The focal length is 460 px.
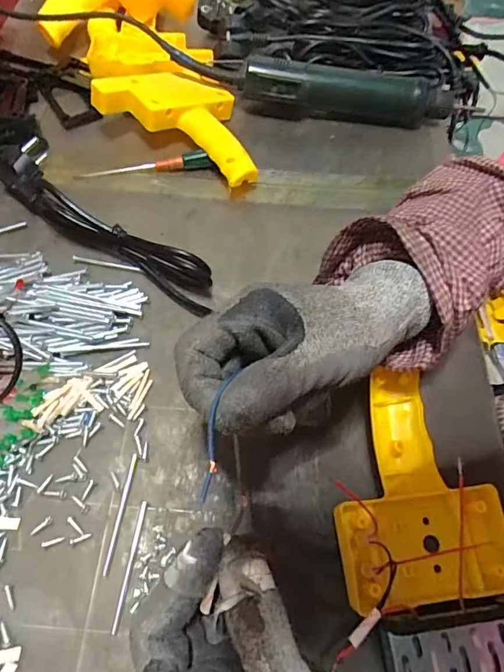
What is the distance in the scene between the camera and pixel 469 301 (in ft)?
0.884

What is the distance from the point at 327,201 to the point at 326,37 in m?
0.205

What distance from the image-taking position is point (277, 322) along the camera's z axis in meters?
0.216

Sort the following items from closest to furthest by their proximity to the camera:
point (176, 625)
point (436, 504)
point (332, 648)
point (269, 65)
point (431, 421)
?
point (176, 625)
point (332, 648)
point (436, 504)
point (431, 421)
point (269, 65)

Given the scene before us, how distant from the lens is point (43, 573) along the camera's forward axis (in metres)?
0.271

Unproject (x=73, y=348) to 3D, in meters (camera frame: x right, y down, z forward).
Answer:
(-0.131, 0.009, 0.336)

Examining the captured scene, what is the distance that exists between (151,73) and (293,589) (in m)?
0.469

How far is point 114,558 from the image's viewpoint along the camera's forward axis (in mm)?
279

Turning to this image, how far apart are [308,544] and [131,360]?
176 mm

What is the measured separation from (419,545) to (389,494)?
0.038 metres

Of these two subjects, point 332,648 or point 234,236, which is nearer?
point 332,648

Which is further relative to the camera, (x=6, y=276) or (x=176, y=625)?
(x=6, y=276)

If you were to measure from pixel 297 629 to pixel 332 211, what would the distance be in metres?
0.325

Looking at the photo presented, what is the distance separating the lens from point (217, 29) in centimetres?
51.3

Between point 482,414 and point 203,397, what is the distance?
0.237 metres

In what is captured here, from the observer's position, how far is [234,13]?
1.681 ft

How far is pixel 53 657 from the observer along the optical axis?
0.830ft

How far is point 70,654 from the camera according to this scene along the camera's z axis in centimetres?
25.5

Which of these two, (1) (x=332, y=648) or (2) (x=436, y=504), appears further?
(2) (x=436, y=504)

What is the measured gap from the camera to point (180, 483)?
0.988 ft

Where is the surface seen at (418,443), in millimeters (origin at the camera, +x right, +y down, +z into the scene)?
(107, 69, 294)

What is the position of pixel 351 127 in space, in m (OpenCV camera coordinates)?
(0.102, -0.215, 0.470)

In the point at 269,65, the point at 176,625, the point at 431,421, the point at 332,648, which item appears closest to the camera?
the point at 176,625
